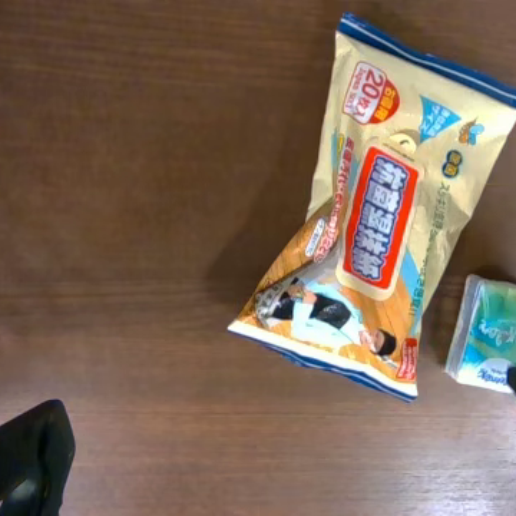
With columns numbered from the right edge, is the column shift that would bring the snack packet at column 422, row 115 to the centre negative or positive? positive
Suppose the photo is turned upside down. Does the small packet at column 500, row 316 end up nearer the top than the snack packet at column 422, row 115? yes
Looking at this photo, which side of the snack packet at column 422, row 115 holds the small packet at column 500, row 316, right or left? right
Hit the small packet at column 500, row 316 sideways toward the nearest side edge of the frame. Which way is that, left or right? right
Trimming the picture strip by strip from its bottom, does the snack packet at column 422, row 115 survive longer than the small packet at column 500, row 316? yes
